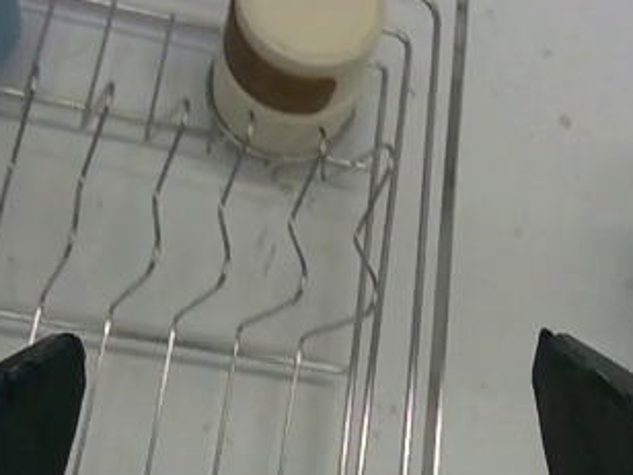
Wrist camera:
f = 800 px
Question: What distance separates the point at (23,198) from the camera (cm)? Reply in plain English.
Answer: The distance from the camera to the point at (23,198) is 40.1 cm.

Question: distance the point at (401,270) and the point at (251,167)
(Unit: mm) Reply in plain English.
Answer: As the crow flies, the point at (401,270) to the point at (251,167) is 97 mm.

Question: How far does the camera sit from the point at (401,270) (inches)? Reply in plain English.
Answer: Seen from the camera, the point at (401,270) lies at a depth of 17.0 in.

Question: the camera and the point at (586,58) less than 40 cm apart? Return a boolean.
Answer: false

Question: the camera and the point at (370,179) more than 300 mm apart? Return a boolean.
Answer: true

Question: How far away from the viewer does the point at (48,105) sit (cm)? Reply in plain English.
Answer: The estimated depth of the point at (48,105) from the camera is 42.0 cm.

